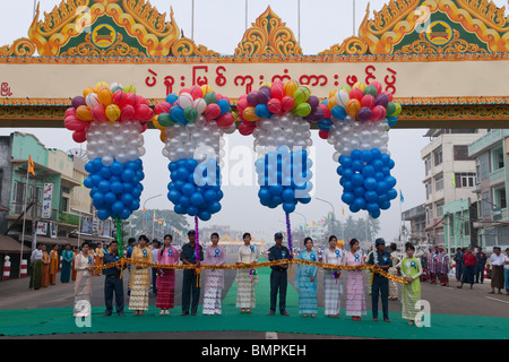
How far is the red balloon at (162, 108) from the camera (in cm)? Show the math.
Edges: (154, 107), (171, 107)
True span ≈ 31.4 cm
Span in the image = 171 - 154 = 17 px
Focal length ≈ 490 px
Depth = focal length * true span / span in the image = 490 * 31.4 / 17 = 905.1 cm
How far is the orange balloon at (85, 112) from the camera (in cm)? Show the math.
Edges: (75, 113), (92, 113)
True span ≈ 29.8 cm
Span in the image = 92 - 75 = 17 px
Depth = focal length * true span / span in the image = 490 * 29.8 / 17 = 858.9 cm
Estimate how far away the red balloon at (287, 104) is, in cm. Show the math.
Edges: (287, 95), (287, 112)
True span ≈ 29.7 cm
Span in the image = 112 - 95 = 17 px
Depth = focal length * true span / span in the image = 490 * 29.7 / 17 = 856.1 cm
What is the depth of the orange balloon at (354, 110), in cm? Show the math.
Edges: (357, 99), (349, 116)
True span ≈ 34.0 cm
Span in the image = sqrt((357 - 349)^2 + (116 - 99)^2) = 19 px
Depth = focal length * true span / span in the image = 490 * 34.0 / 19 = 876.8 cm
